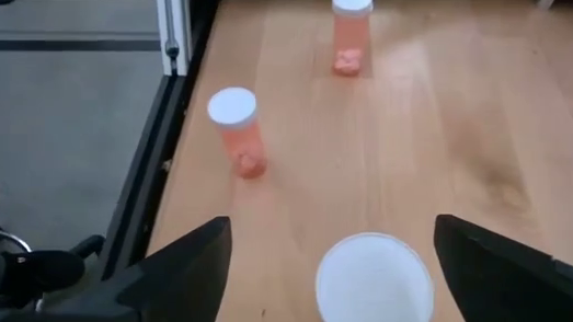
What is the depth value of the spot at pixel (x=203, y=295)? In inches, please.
3.3 inches
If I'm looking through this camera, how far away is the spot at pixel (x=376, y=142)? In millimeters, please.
253 millimeters
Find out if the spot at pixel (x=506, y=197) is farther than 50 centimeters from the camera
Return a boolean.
false
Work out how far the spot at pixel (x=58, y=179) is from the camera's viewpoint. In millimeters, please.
263 millimeters
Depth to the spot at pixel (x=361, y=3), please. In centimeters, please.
24.3 centimeters
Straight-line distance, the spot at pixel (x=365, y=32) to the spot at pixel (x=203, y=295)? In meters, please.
0.238 meters
